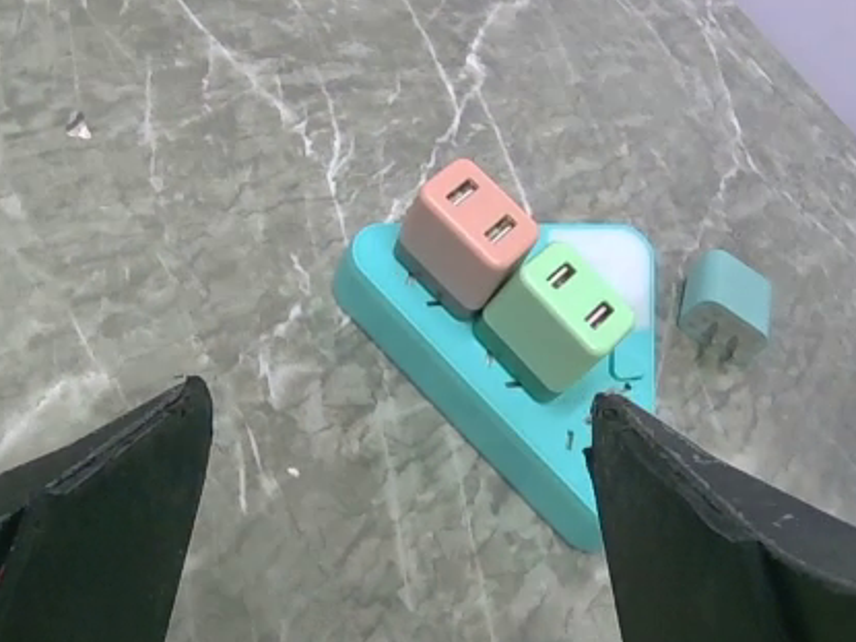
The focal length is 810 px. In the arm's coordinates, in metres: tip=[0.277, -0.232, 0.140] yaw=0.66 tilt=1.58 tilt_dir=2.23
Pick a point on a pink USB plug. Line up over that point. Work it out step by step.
Pink USB plug: pixel (467, 234)
Where the gripper would land: (225, 620)
Error right in the image ~ 0.040 m
Error up in the image ~ 0.105 m
Image right, in the arm's axes = (cos(yaw), sin(yaw)) = (cos(0.66), sin(0.66)) = (0.790, 0.613)
Image up, in the arm's axes = (-sin(yaw), cos(yaw)) = (-0.613, 0.790)
Move = error right * image right + error up * image up = 0.040 * (0.790, 0.613) + 0.105 * (-0.613, 0.790) = (-0.033, 0.107) m
Goal = tip + move = (0.277, -0.232) + (-0.033, 0.107) = (0.244, -0.125) m
Length of the move = sqrt((-0.033)**2 + 0.107**2) = 0.112 m
Lined up already (within 0.02 m)? 0.112 >= 0.02, so no
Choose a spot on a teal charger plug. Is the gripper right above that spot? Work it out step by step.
Teal charger plug: pixel (725, 316)
Where the gripper would land: (225, 620)
Error right in the image ~ 0.211 m
Error up in the image ~ 0.172 m
Image right, in the arm's axes = (cos(yaw), sin(yaw)) = (cos(0.66), sin(0.66)) = (0.790, 0.613)
Image up, in the arm's axes = (-sin(yaw), cos(yaw)) = (-0.613, 0.790)
Move = error right * image right + error up * image up = 0.211 * (0.790, 0.613) + 0.172 * (-0.613, 0.790) = (0.061, 0.265) m
Goal = tip + move = (0.277, -0.232) + (0.061, 0.265) = (0.338, 0.033) m
Length of the move = sqrt(0.061**2 + 0.265**2) = 0.272 m
Lined up (within 0.02 m)? 0.272 >= 0.02, so no
